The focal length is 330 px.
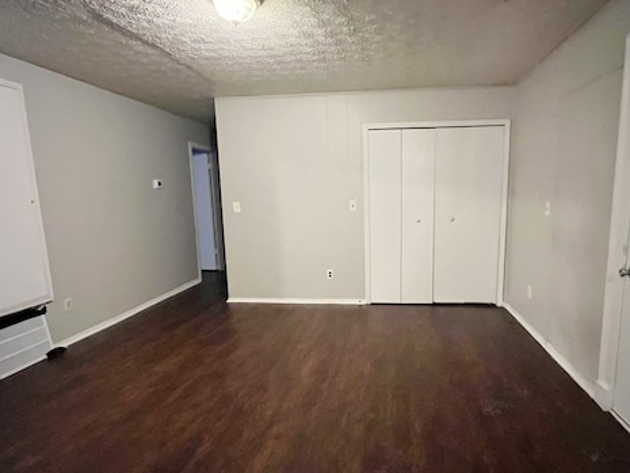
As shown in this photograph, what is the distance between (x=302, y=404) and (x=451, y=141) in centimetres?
295

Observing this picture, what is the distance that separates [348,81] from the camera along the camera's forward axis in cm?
337

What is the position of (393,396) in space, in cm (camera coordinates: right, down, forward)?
(53, 105, 207)

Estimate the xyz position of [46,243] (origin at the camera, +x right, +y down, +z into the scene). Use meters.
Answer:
(-2.24, 0.07, 3.15)

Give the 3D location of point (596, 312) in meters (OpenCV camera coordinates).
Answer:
(1.77, 0.48, 1.83)

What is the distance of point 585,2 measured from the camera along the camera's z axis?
175 centimetres

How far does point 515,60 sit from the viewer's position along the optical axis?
2.63 m

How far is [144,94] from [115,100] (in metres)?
0.29

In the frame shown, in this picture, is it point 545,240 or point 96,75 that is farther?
point 96,75

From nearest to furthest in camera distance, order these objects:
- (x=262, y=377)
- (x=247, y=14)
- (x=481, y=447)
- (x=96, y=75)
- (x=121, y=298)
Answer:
(x=481, y=447), (x=247, y=14), (x=262, y=377), (x=96, y=75), (x=121, y=298)

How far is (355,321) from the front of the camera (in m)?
3.38

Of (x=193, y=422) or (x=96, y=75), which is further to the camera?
(x=96, y=75)

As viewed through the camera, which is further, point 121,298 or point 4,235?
point 121,298

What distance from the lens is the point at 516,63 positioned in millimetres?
2689

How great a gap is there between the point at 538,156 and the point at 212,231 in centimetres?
508

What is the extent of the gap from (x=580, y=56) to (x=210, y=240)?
5598 millimetres

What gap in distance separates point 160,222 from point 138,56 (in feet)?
7.15

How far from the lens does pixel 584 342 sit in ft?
6.43

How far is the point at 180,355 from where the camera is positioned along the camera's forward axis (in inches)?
114

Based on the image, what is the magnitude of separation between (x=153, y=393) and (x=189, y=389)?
22 cm

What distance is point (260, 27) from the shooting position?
233 cm

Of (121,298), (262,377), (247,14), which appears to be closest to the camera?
(247,14)

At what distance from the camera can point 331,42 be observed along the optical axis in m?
2.51
